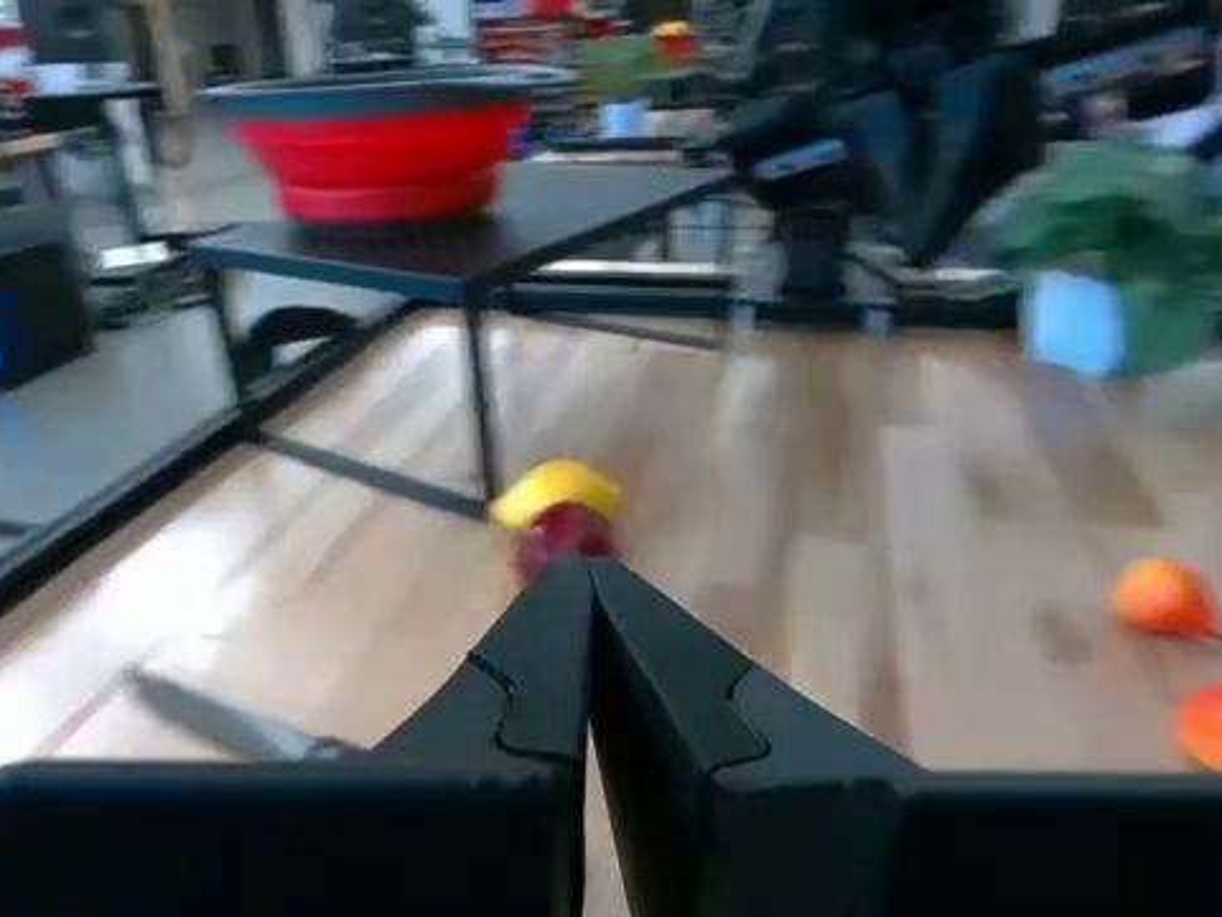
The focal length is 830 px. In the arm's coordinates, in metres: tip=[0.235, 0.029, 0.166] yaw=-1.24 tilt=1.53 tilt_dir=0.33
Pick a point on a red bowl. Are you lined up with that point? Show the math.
Red bowl: at (380, 143)
Where the gripper would land, going straight down: below the image
Gap right in the image ~ -0.080 m
Gap up in the image ~ 0.371 m
Image right, in the arm's axes = (cos(yaw), sin(yaw)) = (cos(-1.24), sin(-1.24)) = (0.325, -0.946)
Image up, in the arm's axes = (-sin(yaw), cos(yaw)) = (0.946, 0.325)
Move = gap right * image right + gap up * image up = -0.080 * (0.325, -0.946) + 0.371 * (0.946, 0.325) = (0.325, 0.196) m
Goal = tip + move = (0.235, 0.029) + (0.325, 0.196) = (0.560, 0.225) m
Distance to move = sqrt(0.325**2 + 0.196**2) = 0.380 m
Lined up (within 0.02 m)? 0.380 >= 0.02, so no
